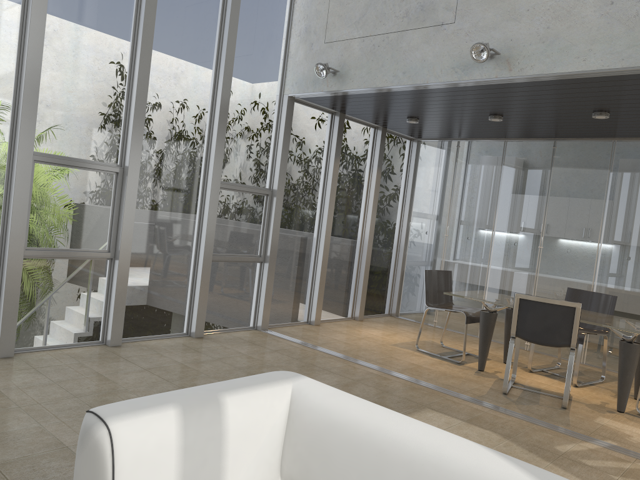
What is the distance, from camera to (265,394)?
214 cm

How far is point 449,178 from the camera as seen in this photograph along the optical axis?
7.88 meters

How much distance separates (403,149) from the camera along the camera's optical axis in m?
8.23

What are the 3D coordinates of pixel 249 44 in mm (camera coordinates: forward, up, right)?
(5878, 2071, -746)

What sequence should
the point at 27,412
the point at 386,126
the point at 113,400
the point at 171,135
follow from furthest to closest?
the point at 386,126 > the point at 171,135 > the point at 113,400 > the point at 27,412

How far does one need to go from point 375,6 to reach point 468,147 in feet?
9.53

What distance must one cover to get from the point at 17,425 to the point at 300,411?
6.55ft

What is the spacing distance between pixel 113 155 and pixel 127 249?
2.78 feet

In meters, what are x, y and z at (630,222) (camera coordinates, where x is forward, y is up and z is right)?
(6.35, 0.20, 3.56)

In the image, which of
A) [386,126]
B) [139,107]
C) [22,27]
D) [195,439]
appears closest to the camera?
[195,439]

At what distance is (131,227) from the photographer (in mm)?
4991

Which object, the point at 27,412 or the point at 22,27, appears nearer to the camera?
the point at 27,412

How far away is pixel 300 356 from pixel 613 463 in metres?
2.79

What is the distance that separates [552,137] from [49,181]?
5.64 m

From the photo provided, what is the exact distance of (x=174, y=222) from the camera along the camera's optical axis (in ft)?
17.9

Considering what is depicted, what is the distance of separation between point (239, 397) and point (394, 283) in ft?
21.4

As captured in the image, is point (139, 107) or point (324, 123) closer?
point (139, 107)

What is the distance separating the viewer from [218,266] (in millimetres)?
5922

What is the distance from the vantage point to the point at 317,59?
5947 mm

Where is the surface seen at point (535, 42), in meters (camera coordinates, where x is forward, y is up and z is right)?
(4.39, 1.56, 1.71)

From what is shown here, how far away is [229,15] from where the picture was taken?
552 centimetres

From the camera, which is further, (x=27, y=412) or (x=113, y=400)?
(x=113, y=400)

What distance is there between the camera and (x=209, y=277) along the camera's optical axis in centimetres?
570
